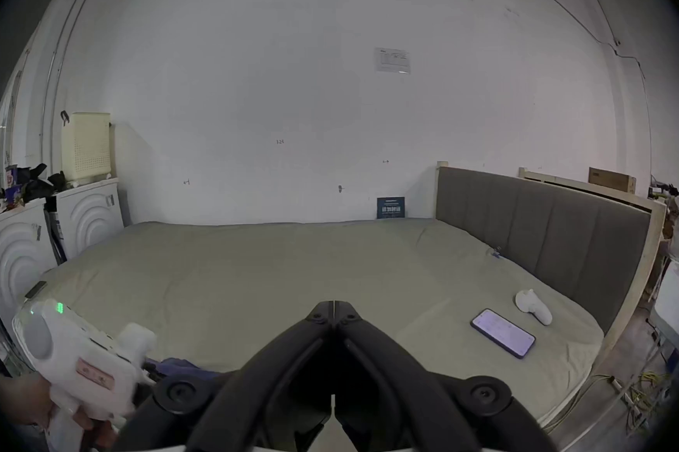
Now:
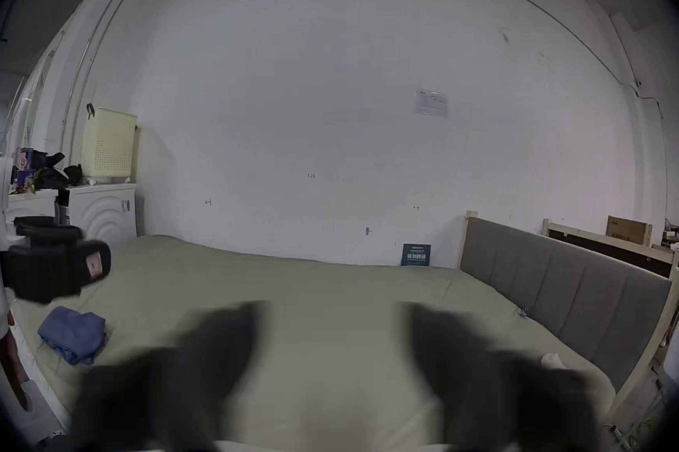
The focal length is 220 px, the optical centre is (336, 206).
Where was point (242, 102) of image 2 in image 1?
[207, 81]
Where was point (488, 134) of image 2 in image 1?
[453, 86]
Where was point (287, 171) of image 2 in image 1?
[257, 140]
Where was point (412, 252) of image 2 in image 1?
[386, 205]
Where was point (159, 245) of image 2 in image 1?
[146, 231]
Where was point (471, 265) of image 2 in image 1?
[445, 212]
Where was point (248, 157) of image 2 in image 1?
[219, 132]
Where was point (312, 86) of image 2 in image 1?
[273, 57]
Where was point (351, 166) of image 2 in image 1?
[317, 128]
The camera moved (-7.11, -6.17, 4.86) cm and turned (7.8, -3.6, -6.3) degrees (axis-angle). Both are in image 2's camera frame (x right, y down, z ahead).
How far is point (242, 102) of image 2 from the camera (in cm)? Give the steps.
Match in image 1: (207, 81)
Lens distortion: too large to triangulate
Depth by eye ~ 116.3 cm
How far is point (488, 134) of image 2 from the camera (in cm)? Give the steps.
Match in image 1: (453, 86)
Lens distortion: too large to triangulate
Depth by eye ~ 115.0 cm
